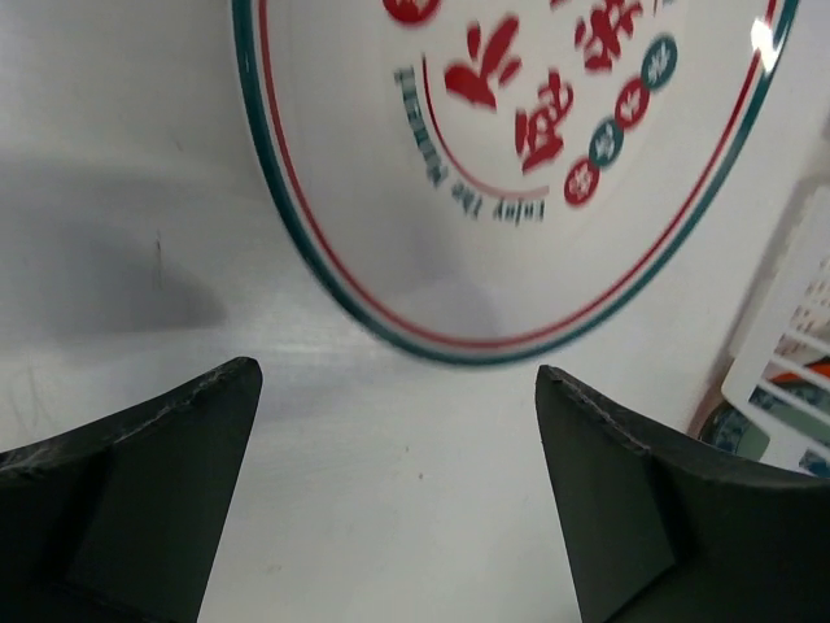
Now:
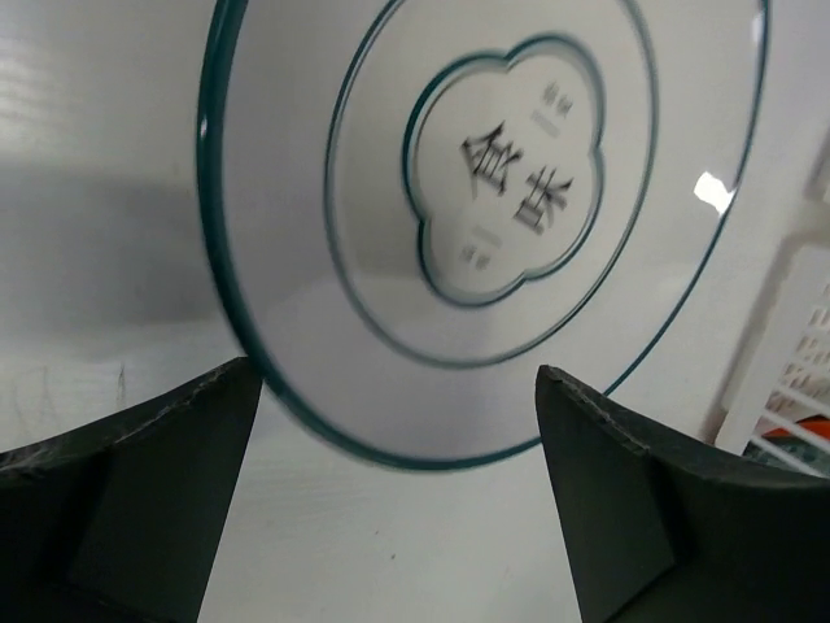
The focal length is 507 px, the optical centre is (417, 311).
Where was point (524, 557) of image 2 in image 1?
[543, 489]
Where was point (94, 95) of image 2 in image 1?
out of view
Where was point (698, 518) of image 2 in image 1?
on the gripper
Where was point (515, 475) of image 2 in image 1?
hidden
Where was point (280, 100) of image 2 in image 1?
out of view
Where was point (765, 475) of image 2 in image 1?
on the gripper
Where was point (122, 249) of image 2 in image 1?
[161, 92]
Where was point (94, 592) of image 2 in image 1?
on the gripper
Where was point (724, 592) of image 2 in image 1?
on the gripper
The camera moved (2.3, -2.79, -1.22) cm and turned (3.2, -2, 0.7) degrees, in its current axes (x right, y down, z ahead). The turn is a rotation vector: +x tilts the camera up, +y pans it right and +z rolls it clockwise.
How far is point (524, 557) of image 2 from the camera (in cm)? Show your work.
Same point in image 1: (543, 489)
Lens distortion: small
Without the rotation = (543, 489) rotated by (-3.2, 2, -0.7) degrees = (567, 522)
Parallax in x = 567 − 524 = 43 px
Pixels from centre = 567 − 417 = 150 px
Depth = (focal length × move right − pixels from centre × move ahead) / parallax = (507 × 2.3 − 150 × (-1.22)) / 43 = (1166.1 − (-183)) / 43 = 1349.1 / 43 = 31.4 cm
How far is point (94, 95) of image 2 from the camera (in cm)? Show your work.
Same point in image 1: out of view, so can't triangulate
Depth ≈ 12.1 cm
